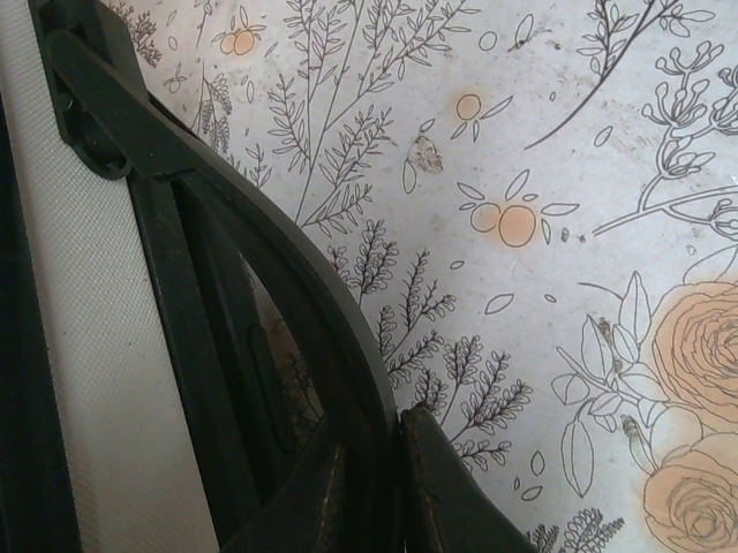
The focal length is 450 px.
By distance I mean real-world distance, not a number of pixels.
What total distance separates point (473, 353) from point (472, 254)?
3.0 cm

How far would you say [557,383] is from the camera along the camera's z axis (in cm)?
12.8

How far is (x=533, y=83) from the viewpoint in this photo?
13.7 cm

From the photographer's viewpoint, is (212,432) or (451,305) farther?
(451,305)

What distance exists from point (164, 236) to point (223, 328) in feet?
0.086

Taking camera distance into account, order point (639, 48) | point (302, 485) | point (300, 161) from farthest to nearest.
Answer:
1. point (300, 161)
2. point (639, 48)
3. point (302, 485)

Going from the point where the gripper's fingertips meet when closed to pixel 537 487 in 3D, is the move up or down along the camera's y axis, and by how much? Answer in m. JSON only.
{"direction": "down", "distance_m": 0.028}

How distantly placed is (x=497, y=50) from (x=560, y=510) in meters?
0.139

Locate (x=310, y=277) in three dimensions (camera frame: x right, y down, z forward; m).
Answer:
(-0.009, 0.000, 0.072)

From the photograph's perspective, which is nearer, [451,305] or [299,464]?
[299,464]

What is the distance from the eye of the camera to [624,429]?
0.121 m

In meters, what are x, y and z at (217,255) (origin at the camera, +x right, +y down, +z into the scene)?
(-0.038, -0.005, 0.113)

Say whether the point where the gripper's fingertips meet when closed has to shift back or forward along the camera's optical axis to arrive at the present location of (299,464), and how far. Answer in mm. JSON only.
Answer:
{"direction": "back", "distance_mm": 28}

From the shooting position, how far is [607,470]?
0.398ft

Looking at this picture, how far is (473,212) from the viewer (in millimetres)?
141

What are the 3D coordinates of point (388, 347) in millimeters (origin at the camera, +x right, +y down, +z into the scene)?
(6, 23, 147)

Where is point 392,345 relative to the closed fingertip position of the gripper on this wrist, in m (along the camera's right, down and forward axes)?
(0.006, -0.010, 0.051)

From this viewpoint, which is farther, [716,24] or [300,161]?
[300,161]

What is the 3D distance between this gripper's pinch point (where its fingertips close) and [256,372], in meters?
0.038

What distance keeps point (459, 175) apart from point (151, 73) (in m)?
0.148

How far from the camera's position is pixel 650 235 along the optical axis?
0.122 m

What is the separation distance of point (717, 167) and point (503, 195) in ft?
0.181

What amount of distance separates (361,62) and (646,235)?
0.356ft

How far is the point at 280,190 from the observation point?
6.58 inches

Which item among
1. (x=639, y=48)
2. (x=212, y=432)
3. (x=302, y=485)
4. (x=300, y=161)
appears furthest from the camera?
(x=300, y=161)

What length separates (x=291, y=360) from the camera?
0.160 metres

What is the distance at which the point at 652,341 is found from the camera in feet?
0.394
